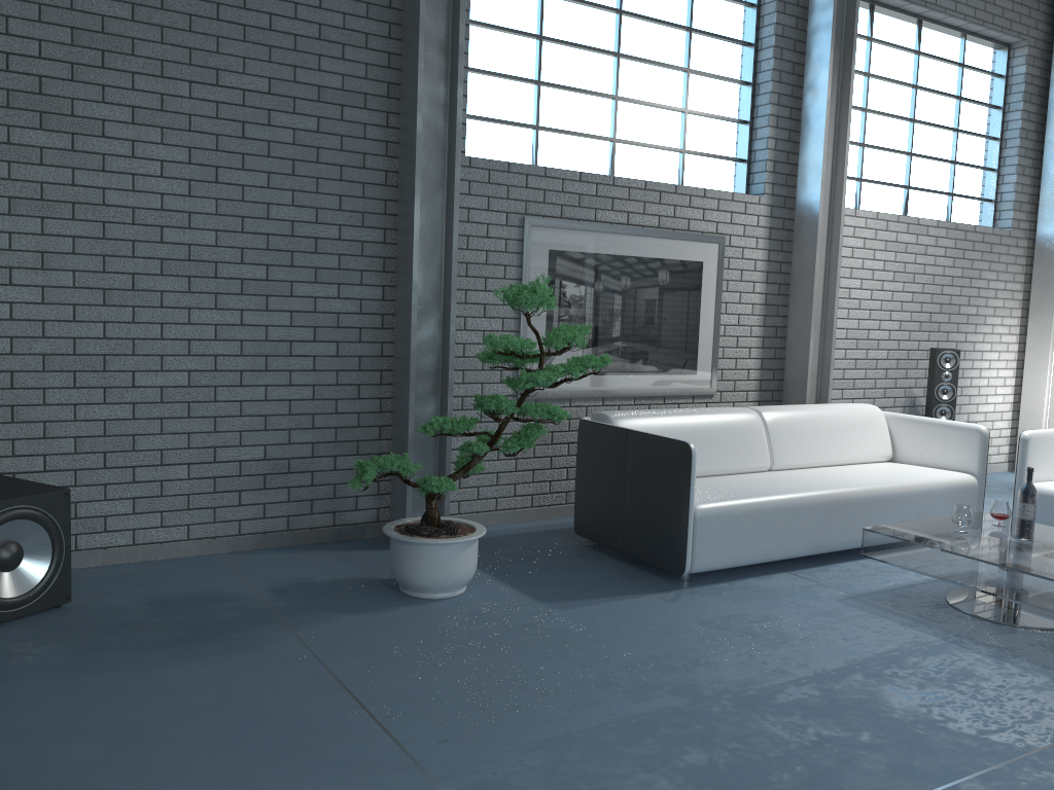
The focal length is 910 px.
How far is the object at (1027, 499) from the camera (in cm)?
399.0
